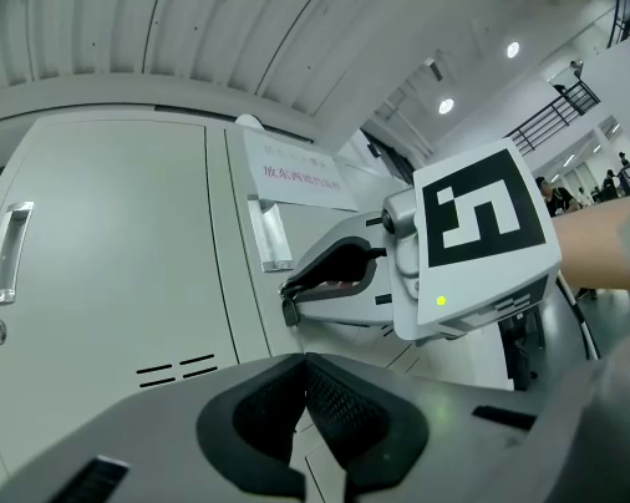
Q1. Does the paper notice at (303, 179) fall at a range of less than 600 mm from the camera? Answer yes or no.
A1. yes

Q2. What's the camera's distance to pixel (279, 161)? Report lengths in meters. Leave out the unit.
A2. 0.306

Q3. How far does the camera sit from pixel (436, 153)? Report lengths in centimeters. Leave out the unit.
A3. 532.7

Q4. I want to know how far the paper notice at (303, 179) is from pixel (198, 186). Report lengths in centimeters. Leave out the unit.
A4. 17.5

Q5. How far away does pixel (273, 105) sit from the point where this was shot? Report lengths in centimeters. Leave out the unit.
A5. 114.0

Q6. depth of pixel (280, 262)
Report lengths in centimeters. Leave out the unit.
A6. 22.0

